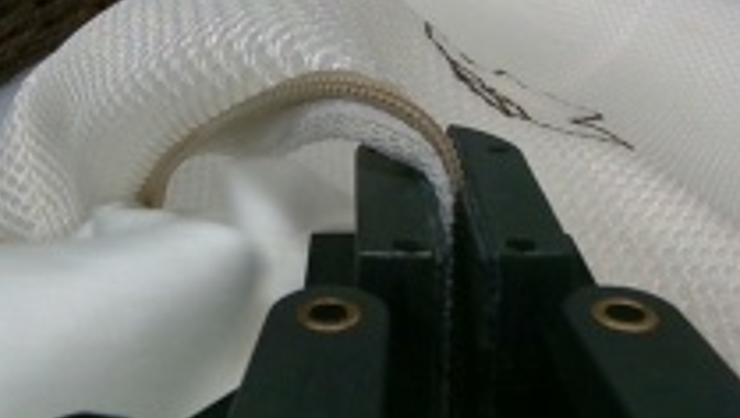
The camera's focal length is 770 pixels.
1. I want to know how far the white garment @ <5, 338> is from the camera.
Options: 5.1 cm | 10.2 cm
10.2 cm
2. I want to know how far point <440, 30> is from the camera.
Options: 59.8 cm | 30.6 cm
30.6 cm
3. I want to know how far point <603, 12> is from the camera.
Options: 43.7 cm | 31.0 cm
31.0 cm
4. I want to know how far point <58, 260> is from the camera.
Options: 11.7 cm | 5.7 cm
11.7 cm
